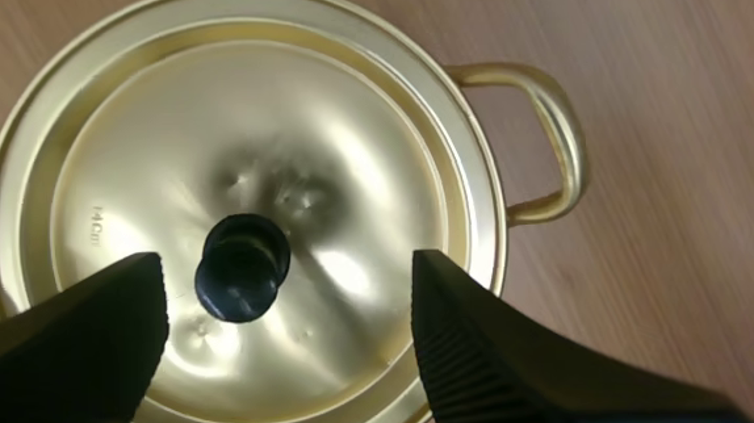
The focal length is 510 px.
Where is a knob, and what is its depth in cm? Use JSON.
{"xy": [243, 268], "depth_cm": 14.0}
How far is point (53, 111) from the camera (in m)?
0.158
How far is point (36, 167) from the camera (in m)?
0.159
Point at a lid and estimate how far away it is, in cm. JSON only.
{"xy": [309, 128], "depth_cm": 16.5}
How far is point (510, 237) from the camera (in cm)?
24.3
